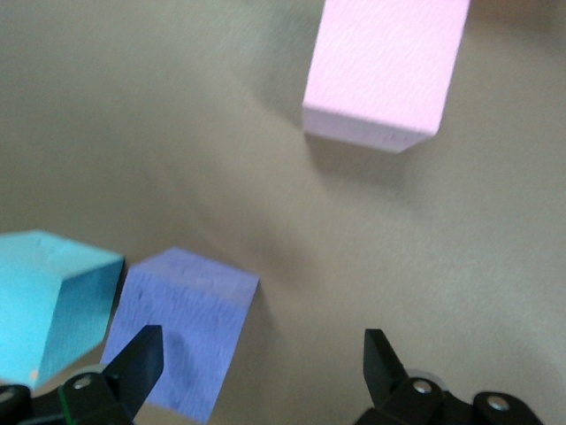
**Question:** Am I, at my fingertips, closer than 5.6 cm to the blue block at pixel <49, 300>? Reply YES or NO.
**Answer:** NO

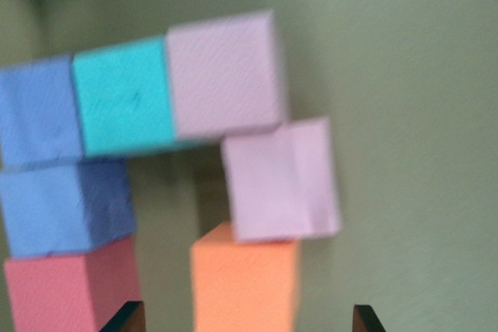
**Question:** Am I, at my fingertips, closer than 7.1 cm to the orange block at pixel <246, 281>? Reply YES or NO.
**Answer:** YES

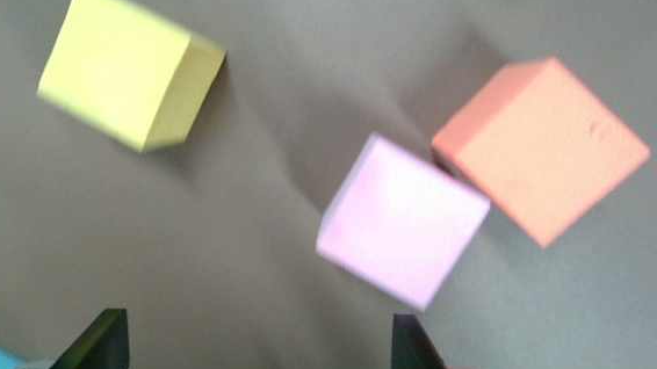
**Question:** Am I, at my fingertips, closer than 26 cm to the yellow block at pixel <129, 70>? Reply YES or NO.
**Answer:** YES

